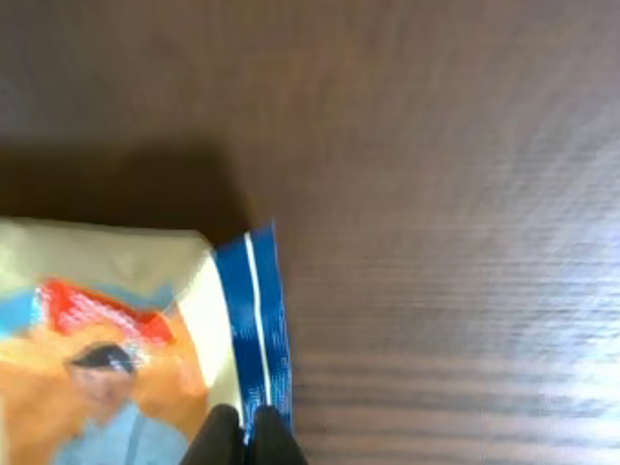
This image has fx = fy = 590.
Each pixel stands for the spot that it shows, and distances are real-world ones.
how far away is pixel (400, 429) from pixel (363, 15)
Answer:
approximately 4.2 inches
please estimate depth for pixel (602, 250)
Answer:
approximately 5.3 inches
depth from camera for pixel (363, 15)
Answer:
approximately 4.5 inches
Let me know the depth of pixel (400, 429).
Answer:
approximately 6.4 inches
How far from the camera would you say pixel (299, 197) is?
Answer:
approximately 5.2 inches
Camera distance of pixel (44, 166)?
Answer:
approximately 5.2 inches
